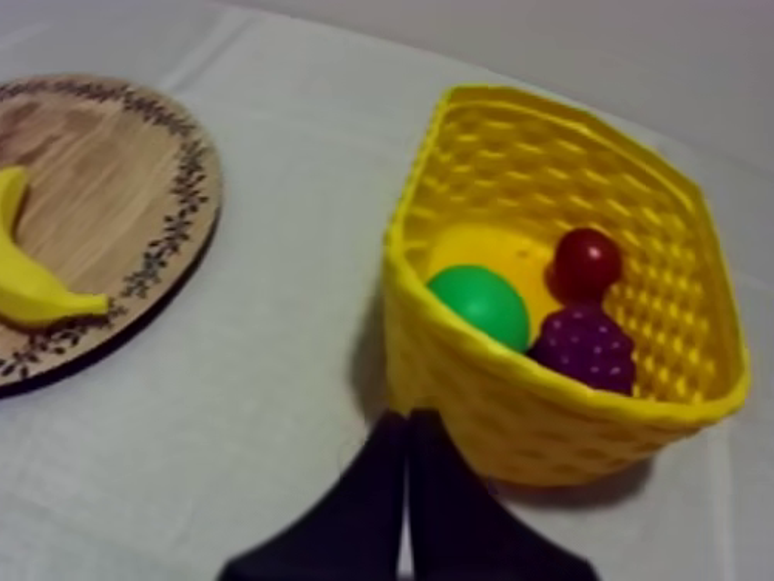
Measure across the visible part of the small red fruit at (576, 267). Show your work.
True size ≈ 4.5 cm
Endpoints: (552, 267), (621, 267)
Size in the image = 621 - 552 = 69 px
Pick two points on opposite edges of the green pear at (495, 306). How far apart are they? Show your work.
True size ≈ 5.1 cm
Endpoints: (440, 273), (528, 326)
Size in the image = √((528 - 440)² + (326 - 273)²) = 103 px
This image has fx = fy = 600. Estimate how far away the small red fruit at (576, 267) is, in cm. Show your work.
Depth = focal length × true size / size in the image = 600 × 4.5 / 69 = 39.1 cm
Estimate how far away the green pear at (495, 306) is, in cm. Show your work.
Depth = focal length × true size / size in the image = 600 × 5.1 / 103 = 29.7 cm
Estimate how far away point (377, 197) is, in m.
0.41
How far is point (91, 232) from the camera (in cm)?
31.9
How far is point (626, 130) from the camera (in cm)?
59.2
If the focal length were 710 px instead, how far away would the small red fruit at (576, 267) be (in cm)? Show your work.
Depth = focal length × true size / size in the image = 710 × 4.5 / 69 = 46.3 cm
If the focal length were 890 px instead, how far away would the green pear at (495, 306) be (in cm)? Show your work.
Depth = focal length × true size / size in the image = 890 × 5.1 / 103 = 44.1 cm
